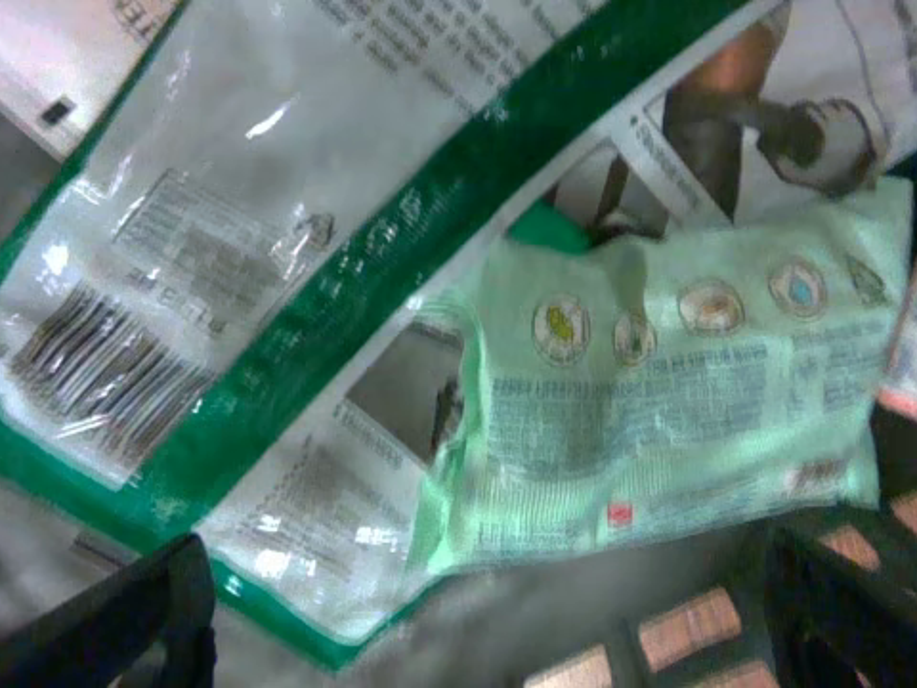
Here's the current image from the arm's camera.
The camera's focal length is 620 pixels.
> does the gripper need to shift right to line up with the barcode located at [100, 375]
No.
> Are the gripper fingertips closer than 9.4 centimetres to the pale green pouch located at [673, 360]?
Yes.
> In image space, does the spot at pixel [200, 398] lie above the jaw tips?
Yes.
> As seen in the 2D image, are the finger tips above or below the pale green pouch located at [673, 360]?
Below.
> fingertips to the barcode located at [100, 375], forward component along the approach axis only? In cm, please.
5.3 centimetres.
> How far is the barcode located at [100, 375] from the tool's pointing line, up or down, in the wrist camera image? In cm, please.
0.4 centimetres up.
